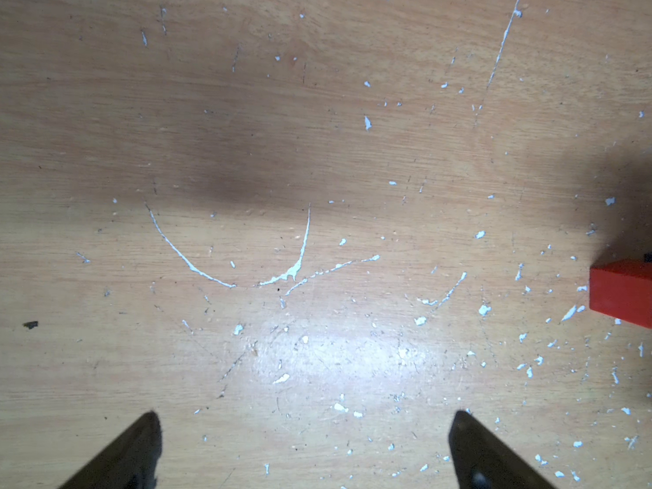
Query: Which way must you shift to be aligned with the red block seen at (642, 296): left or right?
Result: That's right.
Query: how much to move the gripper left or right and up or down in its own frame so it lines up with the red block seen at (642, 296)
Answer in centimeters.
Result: You'd move 23.9 cm right and 2.6 cm down.
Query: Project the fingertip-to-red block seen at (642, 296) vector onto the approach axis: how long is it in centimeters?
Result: 10.6 cm from the fingertips.
